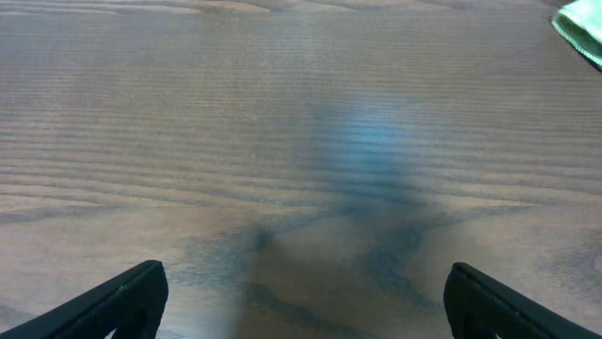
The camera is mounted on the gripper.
Fingertips: closer than 0.13 m to the green cloth near (578, 19)? Yes or no?
no
